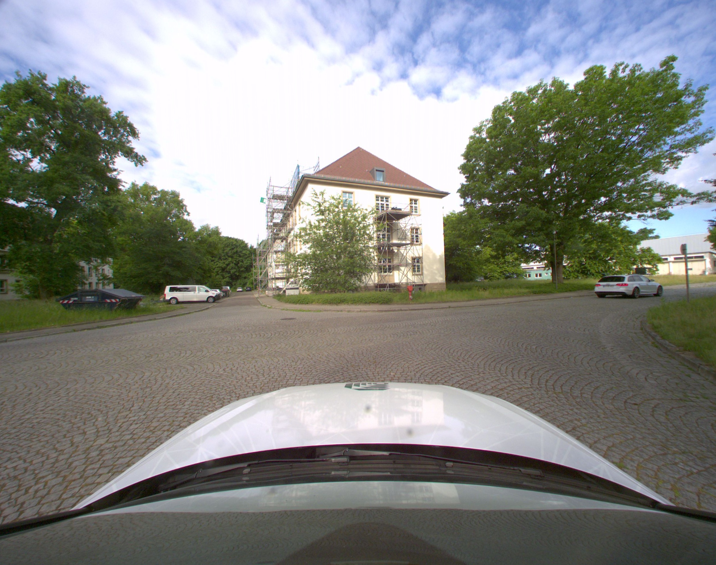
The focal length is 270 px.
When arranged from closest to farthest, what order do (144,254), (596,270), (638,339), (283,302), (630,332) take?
(638,339)
(630,332)
(283,302)
(144,254)
(596,270)

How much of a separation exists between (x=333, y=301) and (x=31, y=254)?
90.8ft

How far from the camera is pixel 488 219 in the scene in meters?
23.7

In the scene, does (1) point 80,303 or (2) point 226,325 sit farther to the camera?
(1) point 80,303

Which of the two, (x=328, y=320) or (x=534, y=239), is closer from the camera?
(x=328, y=320)

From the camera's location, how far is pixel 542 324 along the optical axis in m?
8.42

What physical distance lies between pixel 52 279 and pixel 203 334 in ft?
94.3

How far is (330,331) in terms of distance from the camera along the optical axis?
27.3ft

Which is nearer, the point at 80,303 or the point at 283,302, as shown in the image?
the point at 80,303

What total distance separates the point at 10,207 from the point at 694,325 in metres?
41.1

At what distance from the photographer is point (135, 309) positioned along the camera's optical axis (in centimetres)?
1654

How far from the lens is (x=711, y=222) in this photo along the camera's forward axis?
12.3 meters

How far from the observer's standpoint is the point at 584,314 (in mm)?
10305

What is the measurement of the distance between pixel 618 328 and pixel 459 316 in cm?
458

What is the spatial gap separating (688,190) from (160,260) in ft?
206

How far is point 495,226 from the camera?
2155 centimetres

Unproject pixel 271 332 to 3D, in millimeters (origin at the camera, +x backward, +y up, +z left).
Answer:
(-8421, -1599, 2860)

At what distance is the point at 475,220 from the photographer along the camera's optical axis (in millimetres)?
20507

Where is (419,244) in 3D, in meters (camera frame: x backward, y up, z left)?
(-31.96, 4.24, -6.77)

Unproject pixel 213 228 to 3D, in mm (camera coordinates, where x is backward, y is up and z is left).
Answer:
(-55029, 10607, 30714)

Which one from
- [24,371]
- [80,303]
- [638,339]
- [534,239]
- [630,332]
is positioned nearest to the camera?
[24,371]

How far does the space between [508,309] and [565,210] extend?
17618 mm

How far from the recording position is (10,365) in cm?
569
